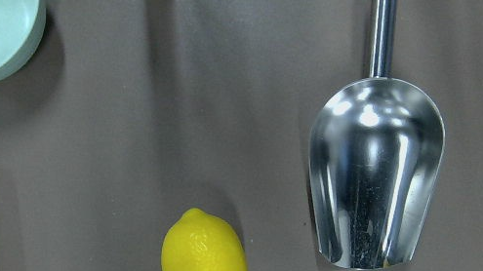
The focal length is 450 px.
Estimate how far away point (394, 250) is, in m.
0.346
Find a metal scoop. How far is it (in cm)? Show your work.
Position in the image: (378, 132)
Edges: (317, 116), (442, 121)
Size in the image = sqrt((442 - 317)**2 + (121 - 116)**2) = 125 px
Real size ~ 8.8 cm
Distance from the camera = focal length * real size / size in the image = 450 * 8.8 / 125 = 31.7 cm
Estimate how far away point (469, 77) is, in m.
0.365
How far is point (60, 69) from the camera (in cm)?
40.8
